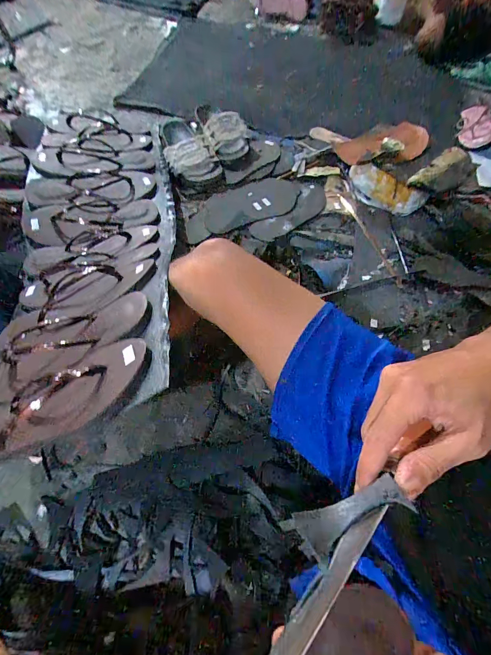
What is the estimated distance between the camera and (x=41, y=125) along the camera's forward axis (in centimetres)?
76.7

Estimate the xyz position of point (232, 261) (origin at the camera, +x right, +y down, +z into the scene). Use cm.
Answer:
(-1.7, -8.6, 43.1)

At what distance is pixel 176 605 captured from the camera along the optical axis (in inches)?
16.42

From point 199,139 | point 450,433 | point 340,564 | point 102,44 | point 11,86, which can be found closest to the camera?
point 340,564

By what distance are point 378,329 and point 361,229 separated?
26.4 centimetres

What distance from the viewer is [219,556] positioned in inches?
17.37

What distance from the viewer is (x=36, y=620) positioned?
1.283ft

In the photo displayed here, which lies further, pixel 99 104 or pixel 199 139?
pixel 99 104

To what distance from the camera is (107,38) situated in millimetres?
996

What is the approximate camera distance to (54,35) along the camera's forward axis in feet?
3.42

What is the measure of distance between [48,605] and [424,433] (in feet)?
1.55

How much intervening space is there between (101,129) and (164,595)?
87.0 cm

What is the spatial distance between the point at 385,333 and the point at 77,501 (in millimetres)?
577

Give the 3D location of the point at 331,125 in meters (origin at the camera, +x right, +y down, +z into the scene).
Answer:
(0.236, -0.554, 0.913)

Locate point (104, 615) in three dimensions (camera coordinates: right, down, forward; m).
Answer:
(-0.171, 0.349, 0.402)

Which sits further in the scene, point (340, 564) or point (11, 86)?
point (11, 86)

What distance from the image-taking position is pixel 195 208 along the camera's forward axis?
765mm

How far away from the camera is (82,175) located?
680 millimetres

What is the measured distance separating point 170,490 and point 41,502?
176 mm

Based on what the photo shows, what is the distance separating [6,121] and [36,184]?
237mm

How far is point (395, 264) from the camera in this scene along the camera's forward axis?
706 mm

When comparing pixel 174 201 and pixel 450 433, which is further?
pixel 174 201

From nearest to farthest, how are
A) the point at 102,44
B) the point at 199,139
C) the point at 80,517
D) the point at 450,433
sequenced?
the point at 450,433 → the point at 80,517 → the point at 199,139 → the point at 102,44
